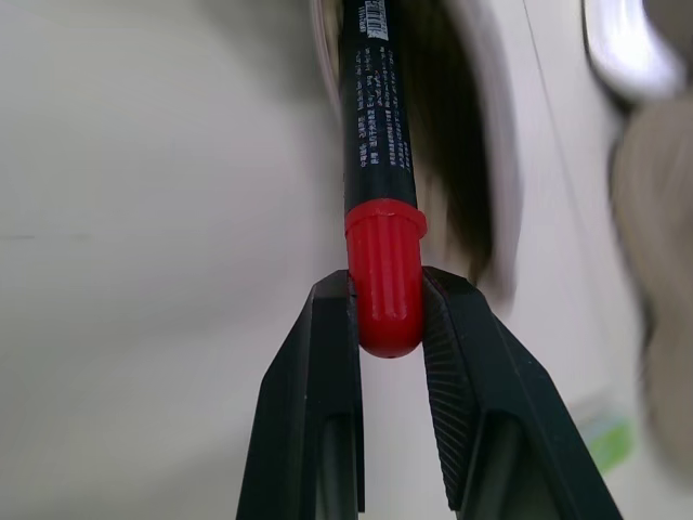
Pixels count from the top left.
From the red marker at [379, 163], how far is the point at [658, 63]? approximately 33.2 centimetres
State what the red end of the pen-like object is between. The red end is between the two black gripper jaws.
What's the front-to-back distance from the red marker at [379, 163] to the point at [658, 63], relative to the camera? approximately 21.2 centimetres
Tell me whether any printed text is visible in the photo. Yes, there is small white printed text visible.
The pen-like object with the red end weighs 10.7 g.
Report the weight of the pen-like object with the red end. 10.7 g
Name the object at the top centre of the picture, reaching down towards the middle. A black marker with a red end
